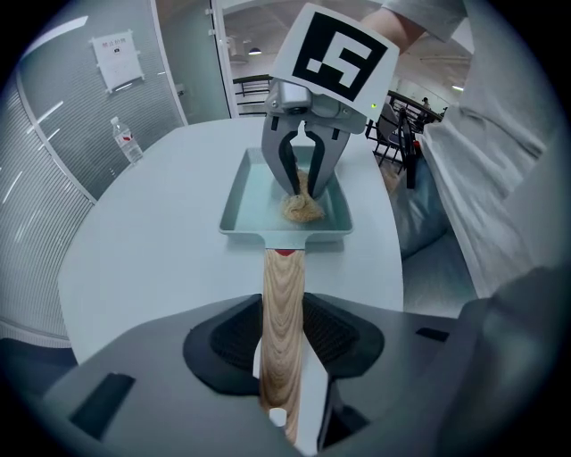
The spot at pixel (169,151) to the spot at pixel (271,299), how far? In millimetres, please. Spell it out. Five hundred eighty-four millimetres.
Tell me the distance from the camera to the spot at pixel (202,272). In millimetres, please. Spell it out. One hundred fifty-six millimetres.
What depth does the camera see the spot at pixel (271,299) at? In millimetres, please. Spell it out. One hundred one millimetres.
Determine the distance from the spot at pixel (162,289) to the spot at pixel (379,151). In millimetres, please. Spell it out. Two thousand two hundred fifty-two millimetres.
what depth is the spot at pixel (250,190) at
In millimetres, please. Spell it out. Two hundred twenty-two millimetres.
